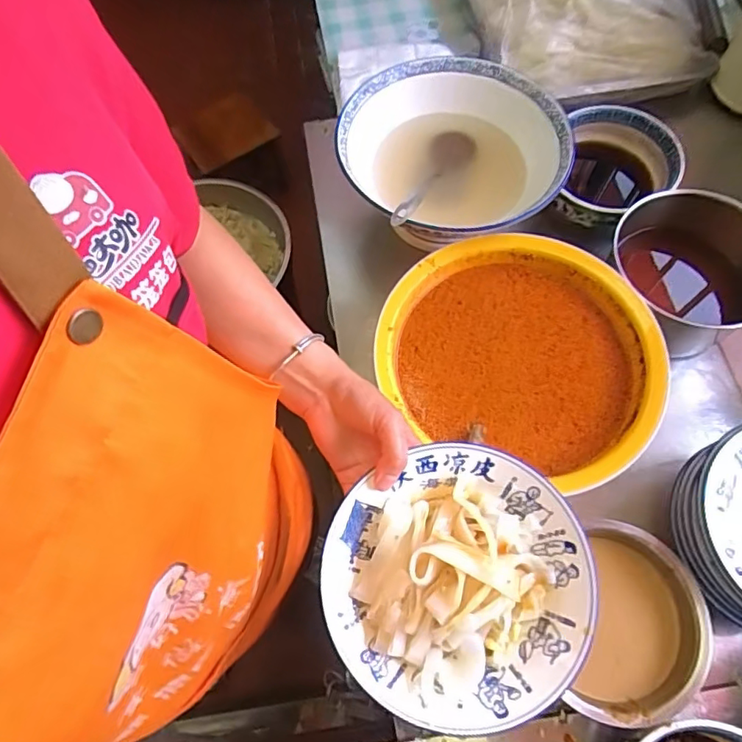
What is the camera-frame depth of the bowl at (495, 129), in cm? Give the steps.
Edges: (335, 150), (573, 150)
True span across the line of sight ≈ 32.3 cm
Span in pixels = 573 - 335 = 238 px
Focal length ≈ 540 px
Distance from the camera = focal length · true span / span in pixels = 540 · 32.3 / 238 = 73.3 cm
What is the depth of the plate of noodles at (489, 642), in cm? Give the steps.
Edges: (457, 442), (457, 737)
True span across the line of sight ≈ 22.2 cm
Span in pixels = 737 - 442 = 295 px
Distance from the camera = focal length · true span / span in pixels = 540 · 22.2 / 295 = 40.6 cm
